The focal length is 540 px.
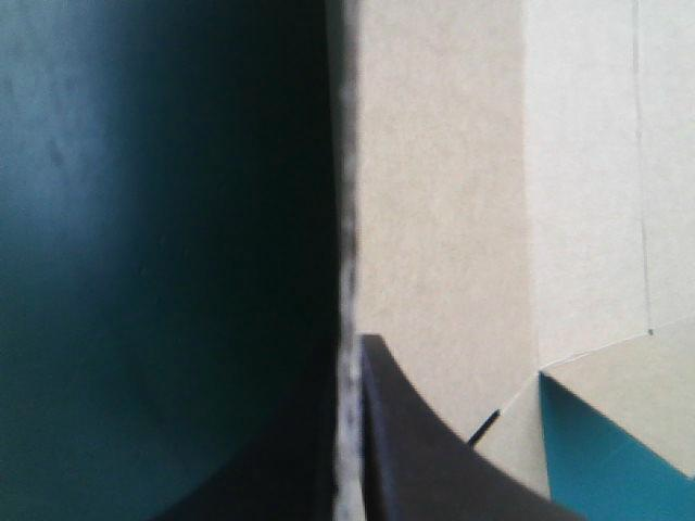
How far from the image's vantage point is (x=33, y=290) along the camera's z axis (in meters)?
0.196

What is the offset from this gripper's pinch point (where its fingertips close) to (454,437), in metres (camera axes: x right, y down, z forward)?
(0.014, -0.003, -0.044)

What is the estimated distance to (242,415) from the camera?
0.232 metres

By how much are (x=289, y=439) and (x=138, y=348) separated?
0.508 ft

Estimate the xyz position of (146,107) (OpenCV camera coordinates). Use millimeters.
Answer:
(-77, -49, 212)

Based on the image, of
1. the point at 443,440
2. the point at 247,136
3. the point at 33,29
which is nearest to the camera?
the point at 443,440

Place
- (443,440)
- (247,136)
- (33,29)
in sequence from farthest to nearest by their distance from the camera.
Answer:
(247,136) > (33,29) > (443,440)

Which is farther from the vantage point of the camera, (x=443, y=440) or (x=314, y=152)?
(x=314, y=152)

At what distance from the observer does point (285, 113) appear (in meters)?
0.239

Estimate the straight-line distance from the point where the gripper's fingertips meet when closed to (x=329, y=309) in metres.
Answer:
0.130

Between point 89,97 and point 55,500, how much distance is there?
151 mm

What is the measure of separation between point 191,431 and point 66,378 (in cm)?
5.3

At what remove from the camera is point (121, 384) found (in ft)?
0.690

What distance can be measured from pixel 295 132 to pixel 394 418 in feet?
0.583

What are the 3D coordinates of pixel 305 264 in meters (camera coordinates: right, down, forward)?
(-0.017, 0.014, 0.245)

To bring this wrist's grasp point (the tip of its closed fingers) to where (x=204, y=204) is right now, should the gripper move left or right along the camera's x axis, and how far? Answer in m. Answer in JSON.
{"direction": "left", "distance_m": 0.059}

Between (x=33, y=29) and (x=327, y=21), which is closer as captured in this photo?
(x=33, y=29)

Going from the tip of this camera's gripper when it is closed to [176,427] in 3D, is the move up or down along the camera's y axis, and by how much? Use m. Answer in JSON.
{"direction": "down", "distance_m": 0.047}

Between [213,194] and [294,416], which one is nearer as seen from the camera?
[294,416]

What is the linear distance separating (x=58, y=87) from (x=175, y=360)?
11.3 cm

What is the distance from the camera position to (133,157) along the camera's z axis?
21.0 centimetres

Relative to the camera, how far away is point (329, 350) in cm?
10.9

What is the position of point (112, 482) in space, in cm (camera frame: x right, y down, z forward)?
(-8.9, 9.6, 21.0)

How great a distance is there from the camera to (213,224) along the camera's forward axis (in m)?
0.225

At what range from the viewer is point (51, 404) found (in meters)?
0.200

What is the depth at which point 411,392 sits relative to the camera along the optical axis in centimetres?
8.9
